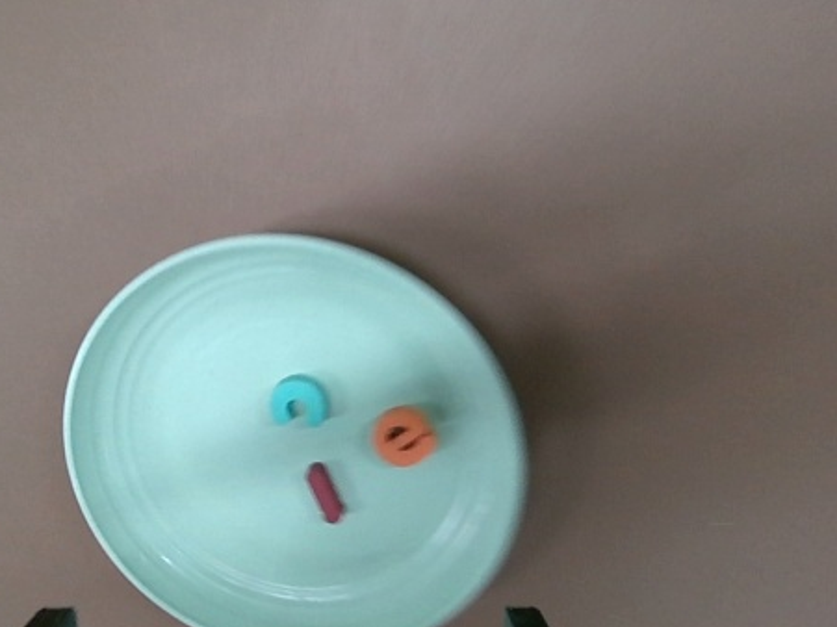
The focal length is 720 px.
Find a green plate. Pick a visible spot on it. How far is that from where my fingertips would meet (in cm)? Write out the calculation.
Where the fingertips would meet: pixel (292, 623), depth ≈ 16.4 cm
Green plate: pixel (197, 501), depth ≈ 33.1 cm
Ahead = object depth - fingertip depth = 33.1 - 16.4 = 16.7 cm
Right of the fingertips ≈ -5.4 cm
Down from the fingertips ≈ 0.7 cm
Straight-line distance = √(ahead² + right² + down²) = √(16.7² + (-5.4)² + 0.7²) = 17.6 cm
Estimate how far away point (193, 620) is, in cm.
33.4
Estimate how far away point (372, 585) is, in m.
0.33
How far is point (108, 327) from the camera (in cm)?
29.3
